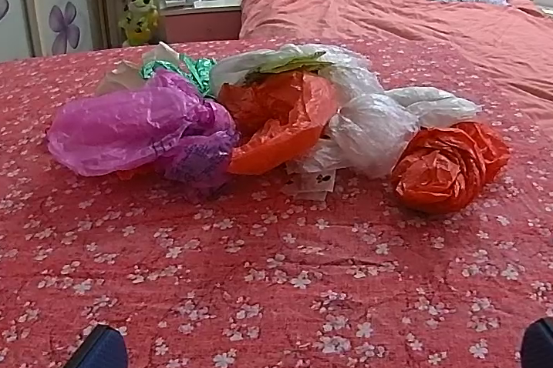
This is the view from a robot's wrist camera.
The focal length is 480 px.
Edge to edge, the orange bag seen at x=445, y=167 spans 5.8 cm.
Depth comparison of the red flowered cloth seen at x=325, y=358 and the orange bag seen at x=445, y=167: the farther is the orange bag.
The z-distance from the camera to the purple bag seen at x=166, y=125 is 33.1 cm.
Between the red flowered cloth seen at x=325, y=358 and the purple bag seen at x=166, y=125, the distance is 20.5 cm.
